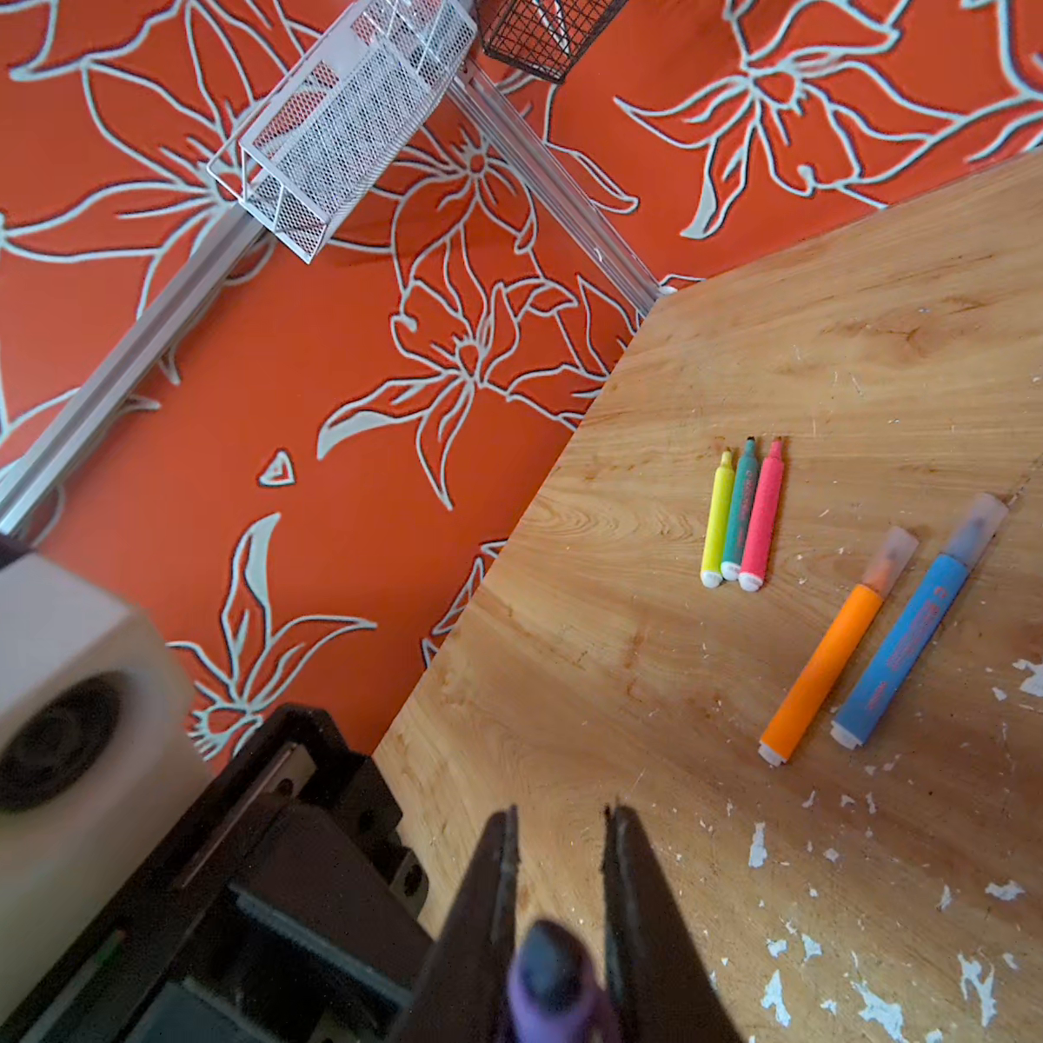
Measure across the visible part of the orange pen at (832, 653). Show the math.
Physical size ≈ 13.5 cm
Edges: (767, 760), (908, 532)
Size in pixels = √((908 - 767)² + (760 - 532)²) = 268 px
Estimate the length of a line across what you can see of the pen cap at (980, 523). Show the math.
Physical size ≈ 3.5 cm
Edges: (958, 559), (996, 498)
Size in pixels = √((996 - 958)² + (559 - 498)²) = 72 px
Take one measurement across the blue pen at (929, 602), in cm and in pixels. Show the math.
Physical size ≈ 13.6 cm
Edges: (842, 744), (995, 497)
Size in pixels = √((995 - 842)² + (744 - 497)²) = 291 px
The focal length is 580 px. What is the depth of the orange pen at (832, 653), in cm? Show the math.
Depth = focal length × physical size / size in pixels = 580 × 13.5 / 268 = 29.2 cm
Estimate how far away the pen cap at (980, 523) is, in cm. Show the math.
Depth = focal length × physical size / size in pixels = 580 × 3.5 / 72 = 28.2 cm
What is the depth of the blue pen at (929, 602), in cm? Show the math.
Depth = focal length × physical size / size in pixels = 580 × 13.6 / 291 = 27.1 cm
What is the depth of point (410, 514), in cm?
72.6
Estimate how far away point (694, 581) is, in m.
0.43
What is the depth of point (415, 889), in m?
0.18
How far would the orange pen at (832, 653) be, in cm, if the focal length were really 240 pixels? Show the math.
Depth = focal length × physical size / size in pixels = 240 × 13.5 / 268 = 12.1 cm
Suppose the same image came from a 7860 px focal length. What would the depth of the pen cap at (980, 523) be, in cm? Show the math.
Depth = focal length × physical size / size in pixels = 7860 × 3.5 / 72 = 382.1 cm
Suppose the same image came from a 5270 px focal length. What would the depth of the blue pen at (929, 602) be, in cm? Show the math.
Depth = focal length × physical size / size in pixels = 5270 × 13.6 / 291 = 246.3 cm
